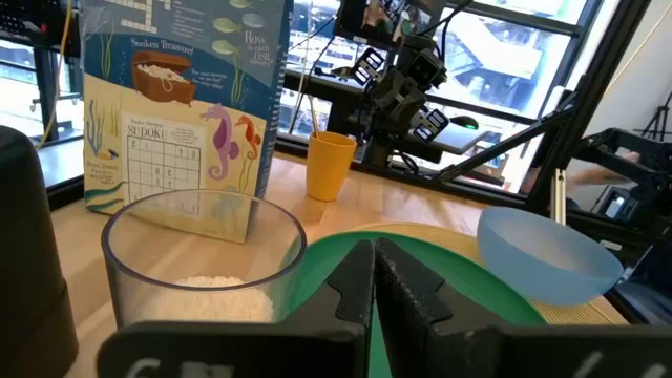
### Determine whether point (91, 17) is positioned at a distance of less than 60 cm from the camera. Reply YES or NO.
YES.

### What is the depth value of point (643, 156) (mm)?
687 mm.

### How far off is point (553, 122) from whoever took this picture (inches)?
27.4 in.

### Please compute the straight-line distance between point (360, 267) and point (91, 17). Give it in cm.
41.2 cm.

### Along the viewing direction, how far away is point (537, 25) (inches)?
122.0 in.

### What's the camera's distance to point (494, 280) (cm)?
39.4 cm.

